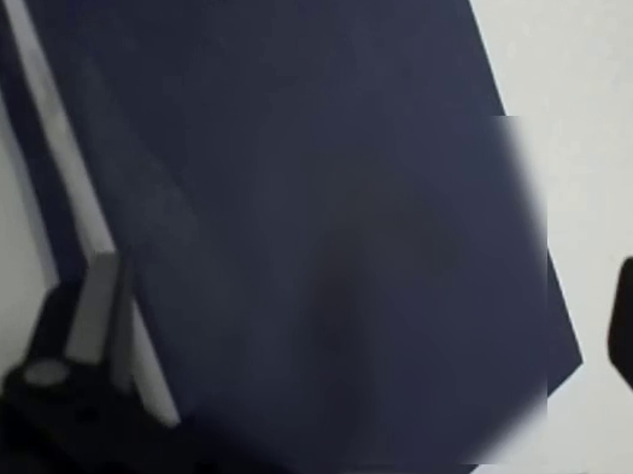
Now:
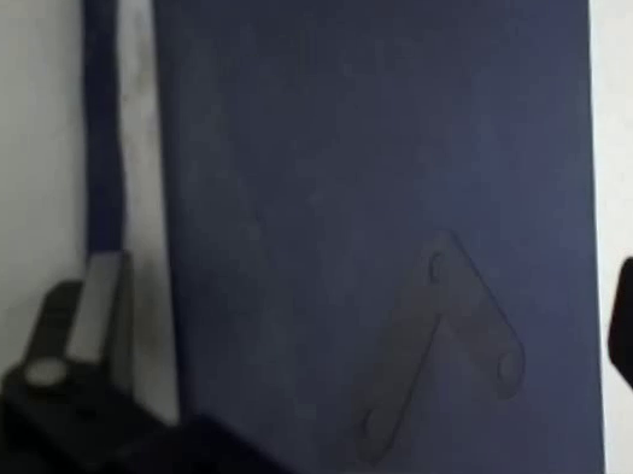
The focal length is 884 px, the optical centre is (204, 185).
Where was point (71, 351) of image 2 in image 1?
on the gripper
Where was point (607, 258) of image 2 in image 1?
[536, 123]
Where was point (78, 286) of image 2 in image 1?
on the gripper
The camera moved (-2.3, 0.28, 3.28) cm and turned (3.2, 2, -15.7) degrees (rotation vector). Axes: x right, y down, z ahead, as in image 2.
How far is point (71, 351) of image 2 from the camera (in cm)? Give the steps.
Match in image 1: it moves with the camera, so can't triangulate
Depth by eye ≈ 12.4 cm
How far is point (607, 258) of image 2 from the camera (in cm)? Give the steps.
Match in image 1: (536, 123)
Lens distortion: small
Without the rotation = (536, 123) rotated by (-3.2, -2, 15.7) degrees = (499, 259)
Shift in x = 499 - 607 = -108 px
Pixels from centre = 499 - 204 = 295 px
Depth = (focal length × move right - pixels from centre × move ahead) / shift = (884 × (-2.3) - 295 × 3.28) / (-108) = (-2033.2 - 967.6) / (-108) = -3000.8 / (-108) = 27.8 cm
